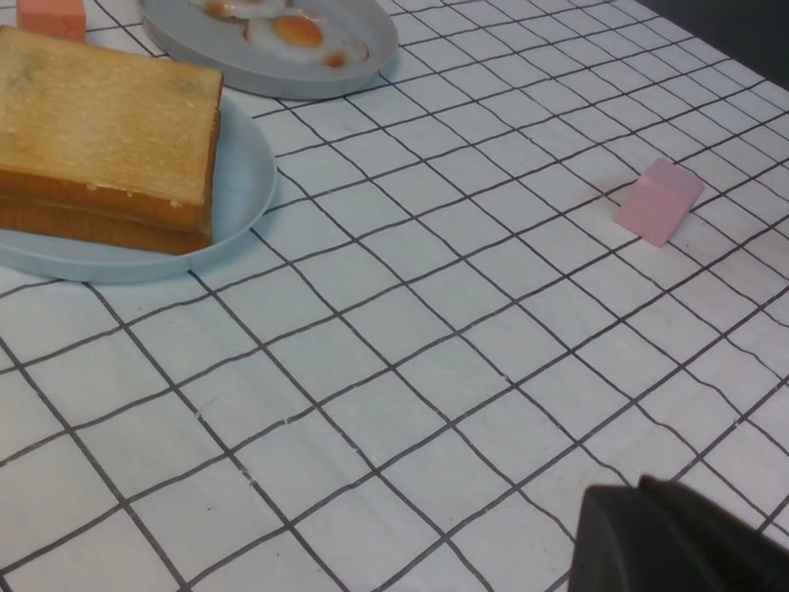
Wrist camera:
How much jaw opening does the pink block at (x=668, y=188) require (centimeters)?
Just about 3.4 centimeters.
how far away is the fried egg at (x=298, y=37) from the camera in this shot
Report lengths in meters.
I'd say 0.596 meters.
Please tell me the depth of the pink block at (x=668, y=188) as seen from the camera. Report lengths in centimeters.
I'd say 50.0 centimeters.
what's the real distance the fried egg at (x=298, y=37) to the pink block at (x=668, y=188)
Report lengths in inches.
It comes to 10.8 inches.
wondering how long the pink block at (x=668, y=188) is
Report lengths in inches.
Estimated 1.9 inches.
